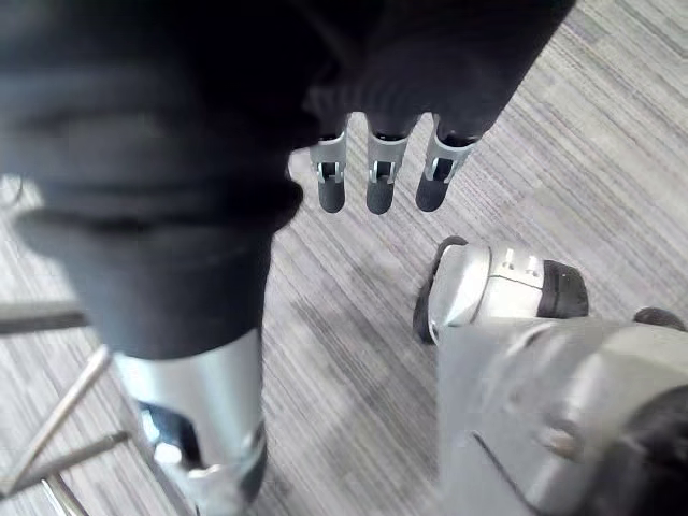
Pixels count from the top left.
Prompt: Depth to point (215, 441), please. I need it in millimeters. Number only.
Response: 78

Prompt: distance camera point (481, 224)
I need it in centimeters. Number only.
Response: 57.9

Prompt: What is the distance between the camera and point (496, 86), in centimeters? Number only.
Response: 7.7

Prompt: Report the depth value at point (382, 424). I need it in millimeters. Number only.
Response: 604

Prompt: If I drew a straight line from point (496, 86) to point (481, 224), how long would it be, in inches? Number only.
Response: 21.6

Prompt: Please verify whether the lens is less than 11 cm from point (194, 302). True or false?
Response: True.

